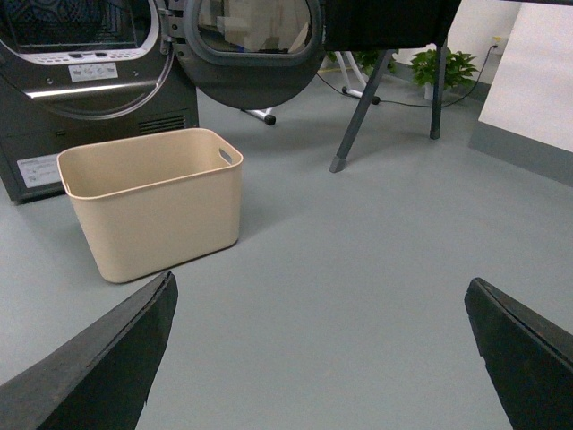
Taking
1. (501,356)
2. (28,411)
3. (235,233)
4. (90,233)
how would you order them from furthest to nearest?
1. (235,233)
2. (90,233)
3. (501,356)
4. (28,411)

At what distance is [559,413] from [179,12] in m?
1.208

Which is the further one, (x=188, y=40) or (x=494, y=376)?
(x=188, y=40)

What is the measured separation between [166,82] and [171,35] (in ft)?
0.447

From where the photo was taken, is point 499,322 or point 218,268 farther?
point 218,268

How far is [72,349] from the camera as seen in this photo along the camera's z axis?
2.70 inches

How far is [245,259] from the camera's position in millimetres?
934

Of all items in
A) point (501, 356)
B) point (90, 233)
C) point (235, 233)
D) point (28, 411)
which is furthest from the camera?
point (235, 233)

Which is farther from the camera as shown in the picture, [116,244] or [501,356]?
[116,244]

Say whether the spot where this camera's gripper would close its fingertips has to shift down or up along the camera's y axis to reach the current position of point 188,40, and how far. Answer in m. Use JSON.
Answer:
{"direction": "up", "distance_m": 0.545}

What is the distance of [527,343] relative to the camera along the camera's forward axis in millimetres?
77

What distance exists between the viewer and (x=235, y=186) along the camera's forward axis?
0.845m

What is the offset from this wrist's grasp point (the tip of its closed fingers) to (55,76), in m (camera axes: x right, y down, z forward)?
(-0.641, -0.412, 0.867)

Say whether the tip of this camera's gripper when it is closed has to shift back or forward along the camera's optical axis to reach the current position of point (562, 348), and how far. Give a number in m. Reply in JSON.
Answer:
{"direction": "back", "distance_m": 0.030}

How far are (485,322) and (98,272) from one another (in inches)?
35.76

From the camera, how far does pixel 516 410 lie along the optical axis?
0.265 feet

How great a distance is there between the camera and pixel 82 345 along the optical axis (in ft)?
0.228

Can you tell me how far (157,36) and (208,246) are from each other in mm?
659

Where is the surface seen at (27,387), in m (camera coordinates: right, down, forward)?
(-0.044, 0.028, 0.060)

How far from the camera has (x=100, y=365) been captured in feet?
0.217

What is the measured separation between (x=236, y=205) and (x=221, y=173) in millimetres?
106

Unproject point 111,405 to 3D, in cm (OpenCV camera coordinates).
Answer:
(-3.5, 3.7, 7.1)

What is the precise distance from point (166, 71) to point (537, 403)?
1207 millimetres

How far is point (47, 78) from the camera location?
96.3 cm

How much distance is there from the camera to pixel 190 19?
3.352ft

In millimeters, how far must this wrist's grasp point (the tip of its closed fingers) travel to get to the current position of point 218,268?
821

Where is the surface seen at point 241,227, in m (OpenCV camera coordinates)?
(-0.132, 0.023, 1.057)
